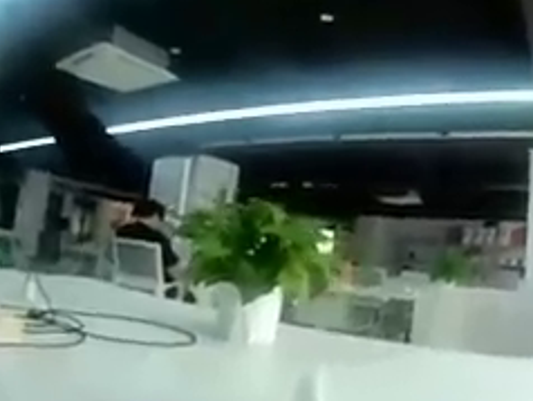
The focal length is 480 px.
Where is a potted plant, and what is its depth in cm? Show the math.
Location: (263, 256)
Endpoints: (202, 286), (322, 250)
Size in the image = √((322 − 202)² + (286 − 250)²) = 125 px
Actual size ≈ 27.0 cm
Depth = focal length × actual size ÷ size in the image = 480 × 27.0 ÷ 125 = 103.7 cm
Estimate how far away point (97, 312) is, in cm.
108.9
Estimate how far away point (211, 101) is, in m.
4.501
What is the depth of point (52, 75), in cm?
407.2
